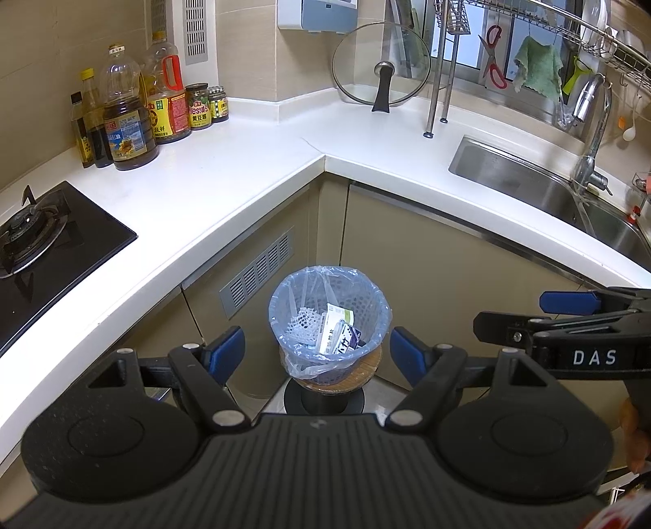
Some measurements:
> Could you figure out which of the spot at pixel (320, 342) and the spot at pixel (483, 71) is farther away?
The spot at pixel (483, 71)
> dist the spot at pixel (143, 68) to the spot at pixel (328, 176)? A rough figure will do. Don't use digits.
Twenty-one inches
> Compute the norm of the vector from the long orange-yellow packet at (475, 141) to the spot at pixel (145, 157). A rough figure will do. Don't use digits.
Can't see any long orange-yellow packet
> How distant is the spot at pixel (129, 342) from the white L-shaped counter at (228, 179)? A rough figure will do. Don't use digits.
Thirteen inches
